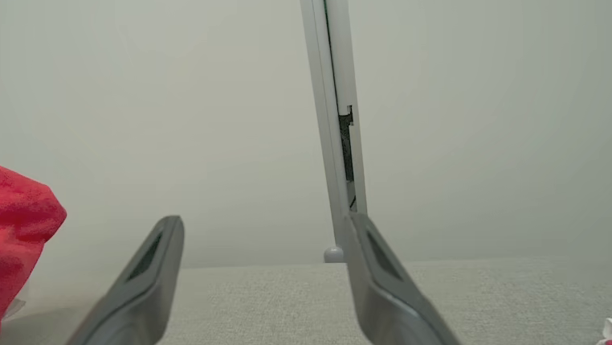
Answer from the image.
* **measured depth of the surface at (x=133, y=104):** 71 cm
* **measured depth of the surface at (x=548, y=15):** 61 cm
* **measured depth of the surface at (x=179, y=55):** 68 cm
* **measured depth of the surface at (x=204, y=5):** 65 cm
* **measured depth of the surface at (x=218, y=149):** 72 cm
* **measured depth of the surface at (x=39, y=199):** 34 cm
